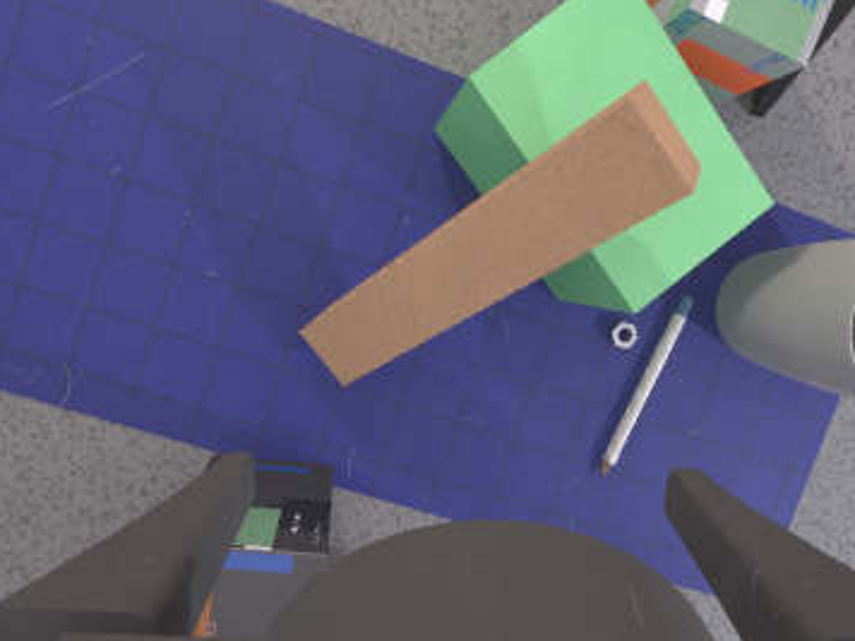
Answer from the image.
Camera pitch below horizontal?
80°

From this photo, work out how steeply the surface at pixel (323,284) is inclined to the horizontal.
0°

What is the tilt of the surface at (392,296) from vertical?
48°

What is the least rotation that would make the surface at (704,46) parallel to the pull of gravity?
0°

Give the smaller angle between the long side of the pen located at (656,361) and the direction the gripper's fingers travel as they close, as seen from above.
66°

